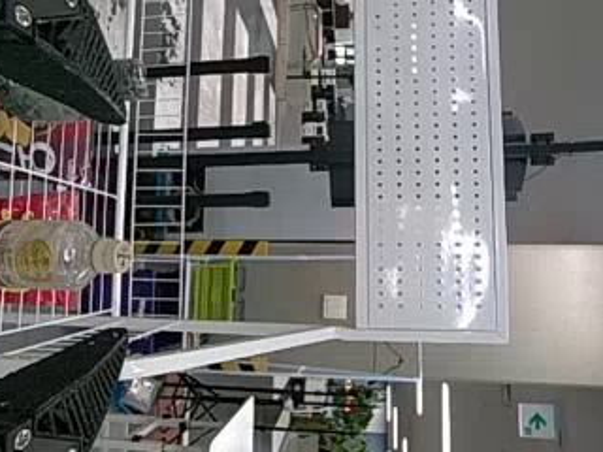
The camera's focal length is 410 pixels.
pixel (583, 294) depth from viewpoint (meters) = 2.0
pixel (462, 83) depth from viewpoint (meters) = 0.6
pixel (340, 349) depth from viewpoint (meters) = 2.1
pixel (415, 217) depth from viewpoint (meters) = 0.5
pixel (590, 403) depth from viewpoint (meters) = 2.4
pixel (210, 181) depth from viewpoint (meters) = 2.5
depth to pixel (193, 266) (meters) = 2.0
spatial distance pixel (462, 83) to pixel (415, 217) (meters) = 0.2
